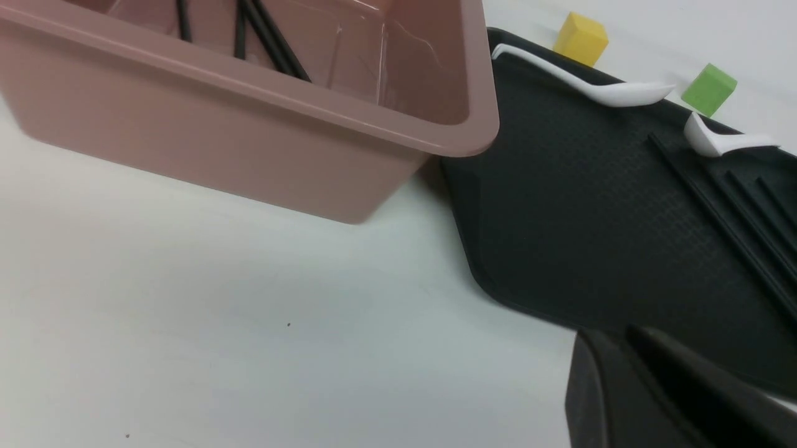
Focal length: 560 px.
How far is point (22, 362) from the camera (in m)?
0.193
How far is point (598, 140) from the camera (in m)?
0.449
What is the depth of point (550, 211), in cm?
36.0
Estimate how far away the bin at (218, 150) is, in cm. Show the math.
Actual size ≈ 20.2 cm
Opposite edges: (10, 111), (497, 111)
Apparent size = 497 - 10 = 487 px
Distance = focal length · actual size / apparent size = 560 · 20.2 / 487 = 23.2 cm
